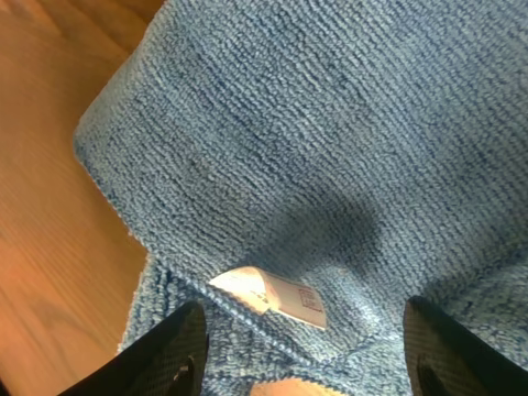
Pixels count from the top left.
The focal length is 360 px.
<question>Relative to the blue cloth seen at x=387, y=149, is steering to the left a move toward or away from it?</question>
<answer>Away from.</answer>
<question>Is the blue cloth seen at x=387, y=149 closer to the left or right edge of the photo?</question>
<answer>Right.</answer>
